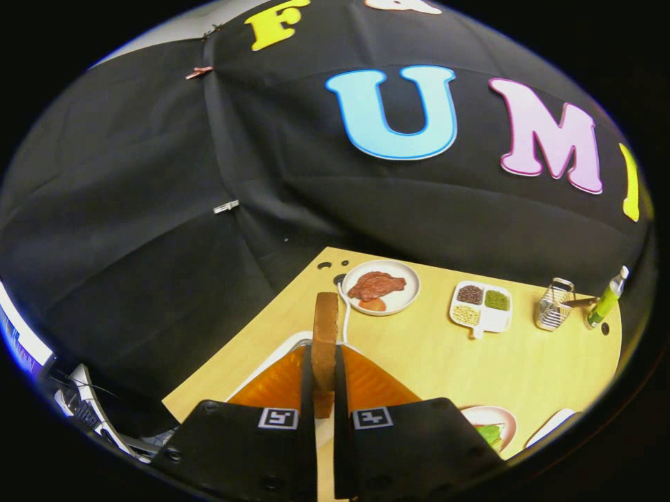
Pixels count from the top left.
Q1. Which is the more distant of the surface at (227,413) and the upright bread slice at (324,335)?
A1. The farther one is the upright bread slice at (324,335).

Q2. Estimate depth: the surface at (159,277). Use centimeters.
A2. It's about 58.6 cm away.

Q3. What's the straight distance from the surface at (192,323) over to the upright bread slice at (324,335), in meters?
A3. Roughly 0.806 m.

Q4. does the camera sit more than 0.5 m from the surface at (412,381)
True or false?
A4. false

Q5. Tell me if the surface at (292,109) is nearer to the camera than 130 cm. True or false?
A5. true

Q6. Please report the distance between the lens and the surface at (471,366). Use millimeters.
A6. Somewhere near 339 mm.

